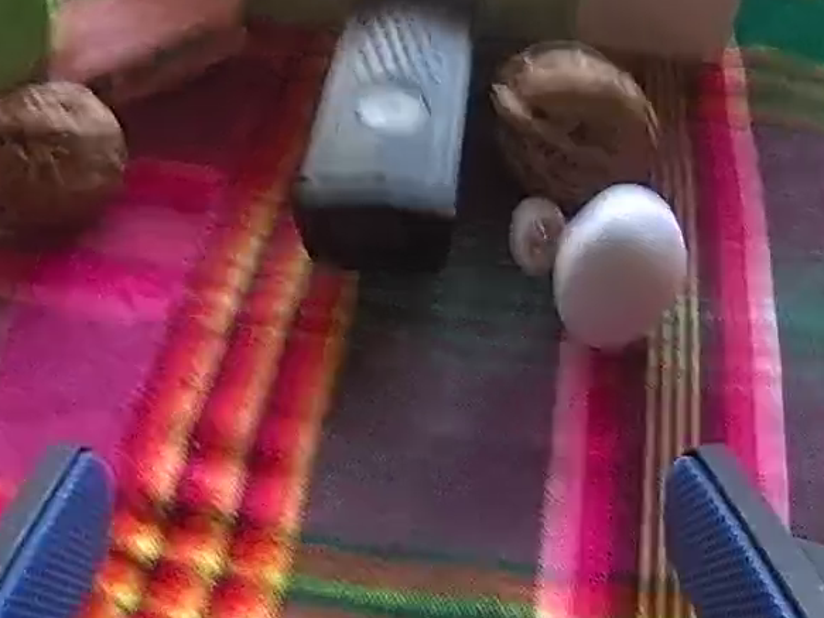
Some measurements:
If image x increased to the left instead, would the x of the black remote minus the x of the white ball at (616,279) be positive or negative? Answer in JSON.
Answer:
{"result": "positive"}
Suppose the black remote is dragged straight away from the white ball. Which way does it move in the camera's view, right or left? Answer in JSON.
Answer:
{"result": "left"}
